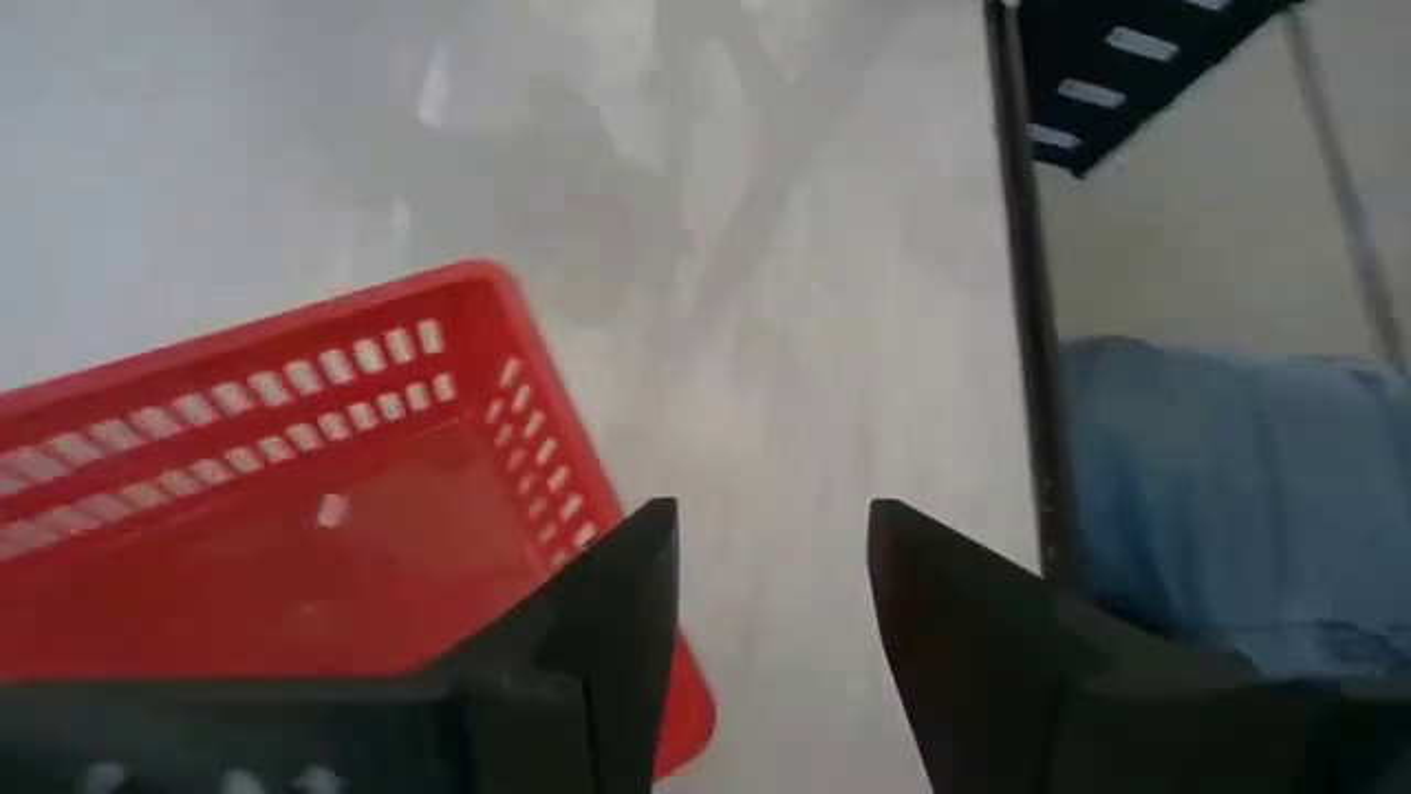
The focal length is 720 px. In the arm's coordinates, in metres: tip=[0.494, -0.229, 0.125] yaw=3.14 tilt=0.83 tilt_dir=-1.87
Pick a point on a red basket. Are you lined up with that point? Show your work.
Red basket: at (252, 475)
Going straight down, the gripper lands at: (621, 633)
Gap right in the picture ≈ -0.112 m
Gap up in the picture ≈ 0.041 m
Picture right, in the arm's axes = (cos(yaw), sin(yaw)) = (cos(3.14), sin(3.14)) = (-1.000, 0.002)
Picture up, in the arm's axes = (-sin(yaw), cos(yaw)) = (-0.002, -1.000)
Move = gap right × picture right + gap up × picture up = -0.112 × (-1.000, 0.002) + 0.041 × (-0.002, -1.000) = (0.112, -0.041) m
Target = tip + move = (0.494, -0.229) + (0.112, -0.041) = (0.606, -0.270) m
Length of the move = √(0.112² + (-0.041)²) = 0.119 m
Lined up (within 0.02 m)? 0.119 ≥ 0.02, so no
